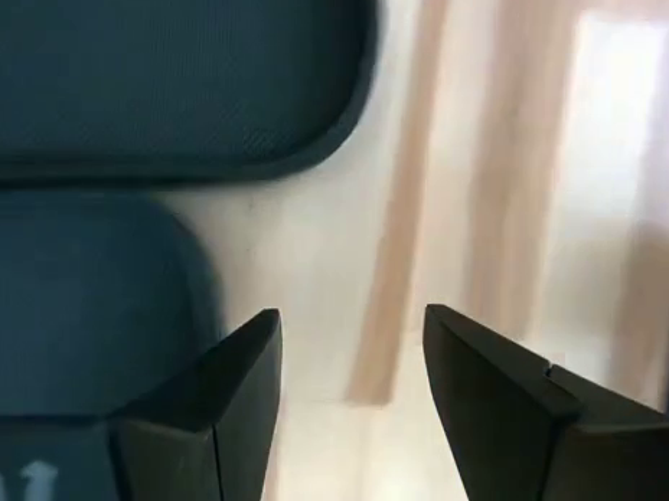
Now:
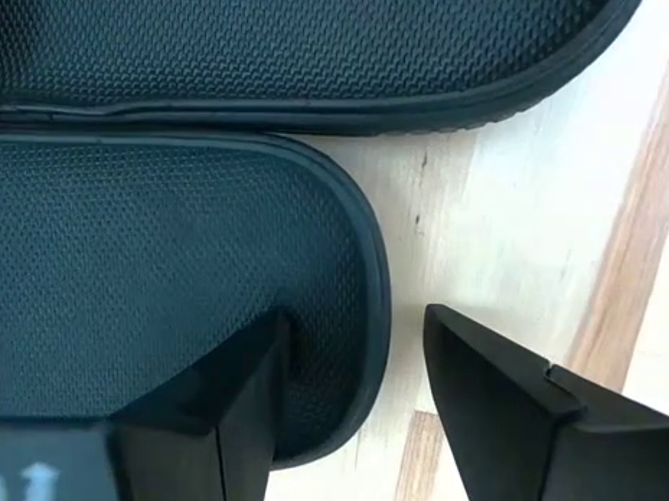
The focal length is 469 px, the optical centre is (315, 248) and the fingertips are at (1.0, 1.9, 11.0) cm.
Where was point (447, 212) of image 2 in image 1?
[272, 241]
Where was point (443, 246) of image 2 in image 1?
[271, 266]
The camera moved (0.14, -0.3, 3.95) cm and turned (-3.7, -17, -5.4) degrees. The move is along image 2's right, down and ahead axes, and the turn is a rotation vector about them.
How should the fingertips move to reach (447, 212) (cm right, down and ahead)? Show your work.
Same point in image 1: (272, 241)
Lens distortion: small
Without the rotation = (272, 241) rotated by (3.7, 17, 5.4) degrees = (415, 213)
Shift in x = 415 - 447 = -32 px
Pixels from centre = 415 - 315 = 100 px
Depth = (focal length * move right - pixels from centre * move ahead) / shift = (469 * 0.14 - 100 * 3.95) / (-32) = (65.66 - 395) / (-32) = -329.34 / (-32) = 10.3 cm
Right of the camera = (x - centre x) * depth / focal length = (447 - 315) * 10.3 / 469 = 2.9 cm
Down from the camera = (y - centre y) * depth / focal length = (212 - 248) * 10.3 / 469 = -0.8 cm
From the fingertips = (right, down, depth) - fingertips = (2.9, -0.8, 10.3) - (1.0, 1.9, 11.0) = (1.9, -2.7, -0.7) cm
Between the fingers? no
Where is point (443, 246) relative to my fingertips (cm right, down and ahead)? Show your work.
Same point in image 1: (271, 266)
Lens distortion: small
Without the rotation = (271, 266) rotated by (3.7, 17, 5.4) degrees = (411, 238)
Shift in x = 411 - 443 = -32 px
Pixels from centre = 411 - 315 = 96 px
Depth = (focal length * move right - pixels from centre * move ahead) / shift = (469 * 0.14 - 96 * 3.95) / (-32) = (65.66 - 379.2) / (-32) = -313.54 / (-32) = 9.8 cm
Right of the camera = (x - centre x) * depth / focal length = (443 - 315) * 9.8 / 469 = 2.7 cm
Down from the camera = (y - centre y) * depth / focal length = (246 - 248) * 9.8 / 469 = 0.0 cm
From the fingertips = (right, down, depth) - fingertips = (2.7, 0.0, 9.8) - (1.0, 1.9, 11.0) = (1.7, -1.9, -1.2) cm
Between the fingers? no
